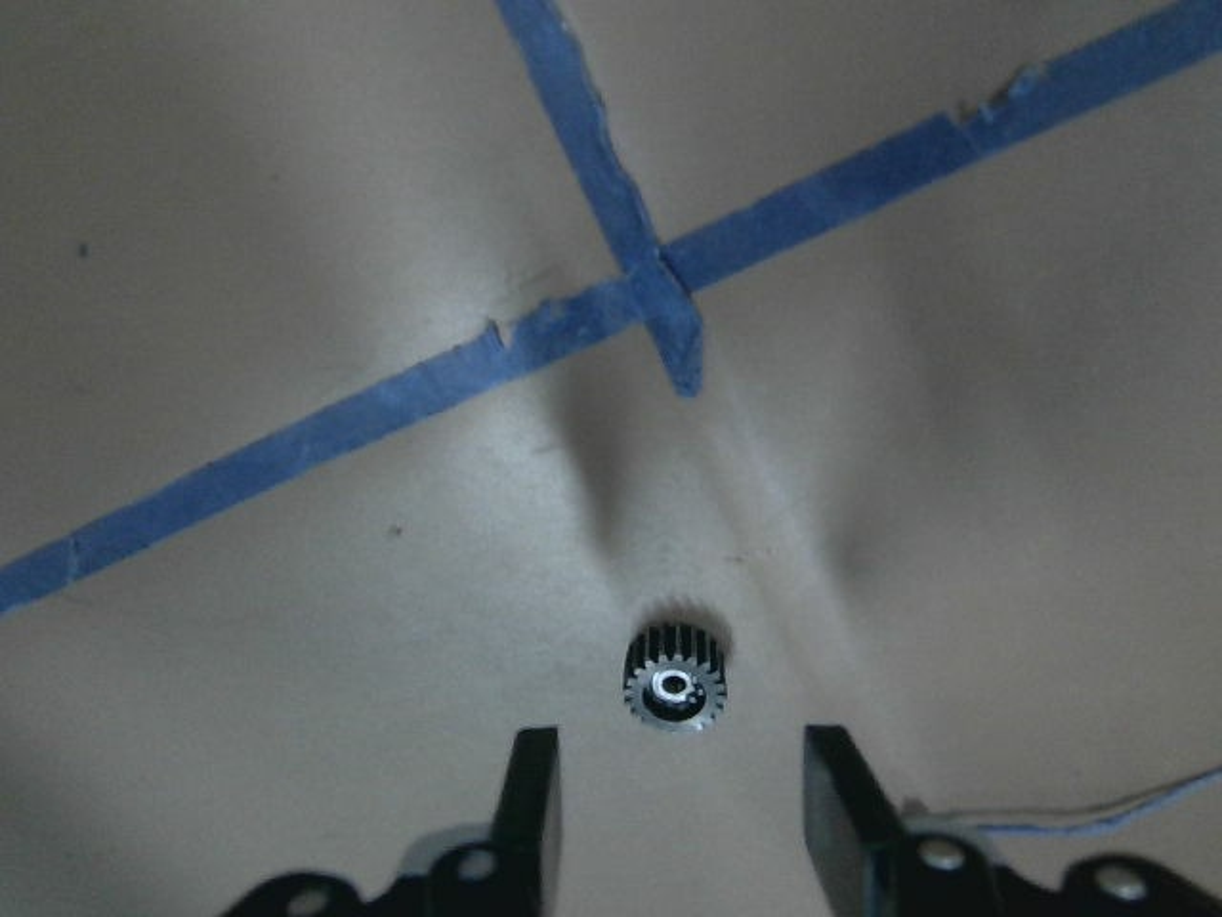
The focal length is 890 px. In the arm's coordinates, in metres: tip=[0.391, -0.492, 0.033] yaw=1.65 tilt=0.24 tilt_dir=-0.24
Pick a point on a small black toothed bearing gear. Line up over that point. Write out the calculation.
Small black toothed bearing gear: pixel (676, 663)
Spot straight below the gripper: (681, 686)
Gap right in the picture: about 0.000 m
Gap up in the picture: about 0.008 m
Picture right, in the arm's axes = (cos(yaw), sin(yaw)) = (cos(1.65), sin(1.65)) = (-0.079, 0.997)
Picture up, in the arm's axes = (-sin(yaw), cos(yaw)) = (-0.997, -0.079)
Move = gap right * picture right + gap up * picture up = 0.000 * (-0.079, 0.997) + 0.008 * (-0.997, -0.079) = (-0.008, -0.001) m
New position = tip + move = (0.391, -0.492) + (-0.008, -0.001) = (0.383, -0.493) m
Length of the move = sqrt((-0.008)^2 + (-0.001)^2) = 0.008 m
Already lined up (within 0.02 m)? 0.008 < 0.02, so yes
